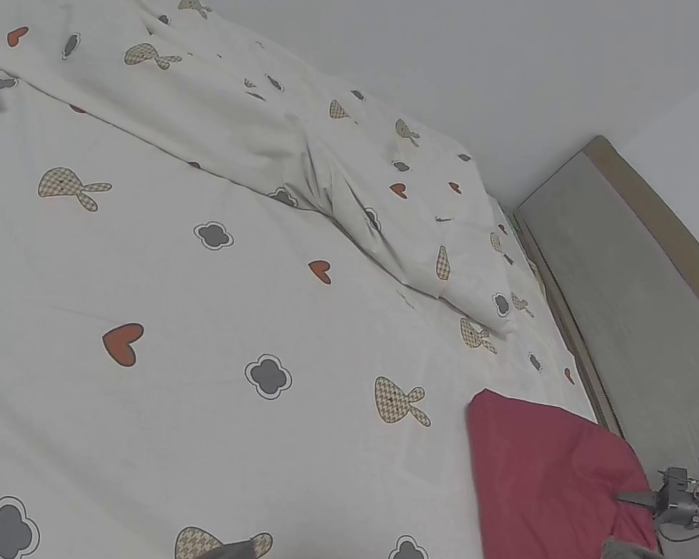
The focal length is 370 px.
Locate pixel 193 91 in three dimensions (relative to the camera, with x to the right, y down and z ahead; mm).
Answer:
(-233, -281, 531)

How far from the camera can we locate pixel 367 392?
41.5 centimetres

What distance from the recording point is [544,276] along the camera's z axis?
1.03m

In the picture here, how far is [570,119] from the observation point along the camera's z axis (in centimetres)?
104.0

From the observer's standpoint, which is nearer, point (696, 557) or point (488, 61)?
point (696, 557)

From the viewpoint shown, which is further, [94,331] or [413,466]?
[413,466]

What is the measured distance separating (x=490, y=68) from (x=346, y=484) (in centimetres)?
108.5

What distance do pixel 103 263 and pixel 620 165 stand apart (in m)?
1.29

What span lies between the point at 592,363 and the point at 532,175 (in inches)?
27.61

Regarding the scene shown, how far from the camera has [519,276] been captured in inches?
36.41

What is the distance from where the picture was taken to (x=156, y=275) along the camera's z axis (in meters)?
0.38

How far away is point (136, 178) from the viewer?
458 millimetres

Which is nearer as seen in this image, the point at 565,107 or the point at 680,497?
the point at 680,497

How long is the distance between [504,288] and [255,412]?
50.7 centimetres

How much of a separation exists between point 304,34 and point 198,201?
0.66m

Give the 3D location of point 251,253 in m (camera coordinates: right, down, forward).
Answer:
(-0.122, -0.034, 0.473)

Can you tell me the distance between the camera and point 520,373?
24.31 inches

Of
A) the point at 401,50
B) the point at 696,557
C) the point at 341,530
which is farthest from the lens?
the point at 401,50

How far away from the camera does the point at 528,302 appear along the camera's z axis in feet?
2.79

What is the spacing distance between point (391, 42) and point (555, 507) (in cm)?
107.4

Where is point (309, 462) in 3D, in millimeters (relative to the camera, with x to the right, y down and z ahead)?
(-43, 168, 323)

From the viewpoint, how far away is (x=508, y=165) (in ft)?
3.84

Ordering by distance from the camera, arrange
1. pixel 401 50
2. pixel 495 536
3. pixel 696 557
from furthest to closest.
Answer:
pixel 401 50 > pixel 696 557 > pixel 495 536
